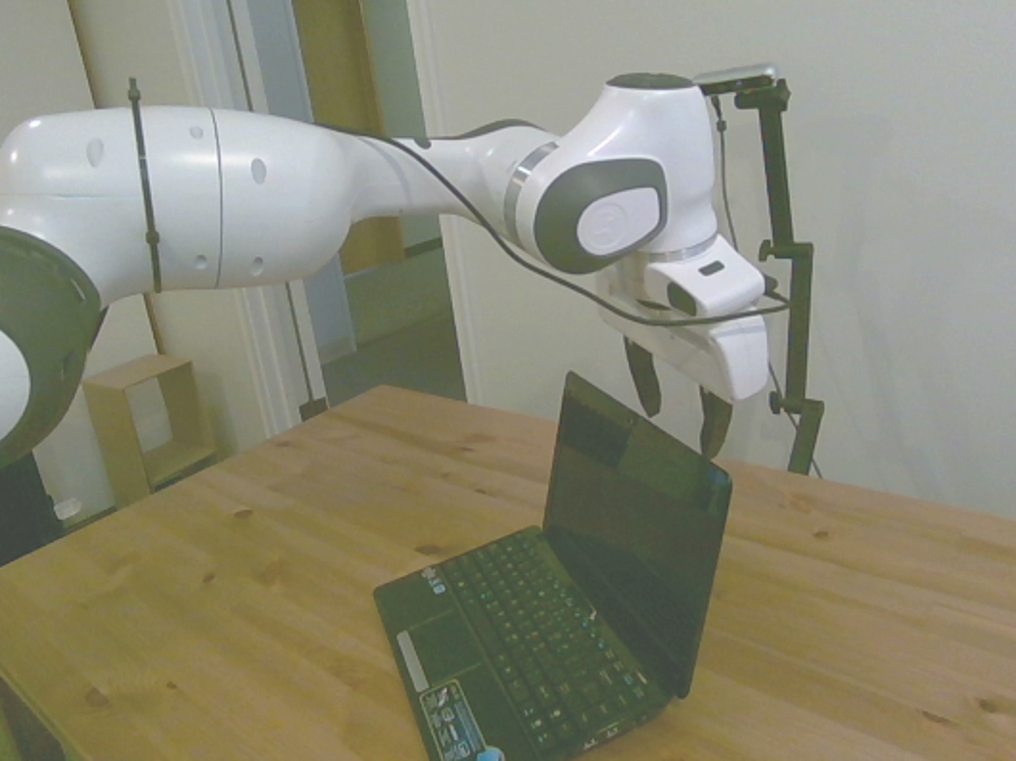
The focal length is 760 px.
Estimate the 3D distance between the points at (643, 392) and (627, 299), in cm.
10.8
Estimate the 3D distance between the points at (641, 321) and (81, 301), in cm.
47.1
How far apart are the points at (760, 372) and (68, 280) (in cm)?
49.0
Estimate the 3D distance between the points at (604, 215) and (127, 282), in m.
0.310
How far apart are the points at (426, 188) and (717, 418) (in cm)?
32.8
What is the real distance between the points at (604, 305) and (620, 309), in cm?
2.7
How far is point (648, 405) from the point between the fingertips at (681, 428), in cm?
4.2
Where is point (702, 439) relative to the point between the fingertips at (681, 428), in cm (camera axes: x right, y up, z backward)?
0.8, -0.2, 4.9
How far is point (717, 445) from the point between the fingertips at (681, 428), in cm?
5.0
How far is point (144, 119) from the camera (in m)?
0.409
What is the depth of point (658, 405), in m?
0.778
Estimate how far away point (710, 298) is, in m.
0.584
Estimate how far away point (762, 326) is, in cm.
60.2
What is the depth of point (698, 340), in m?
0.633
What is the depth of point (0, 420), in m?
0.333
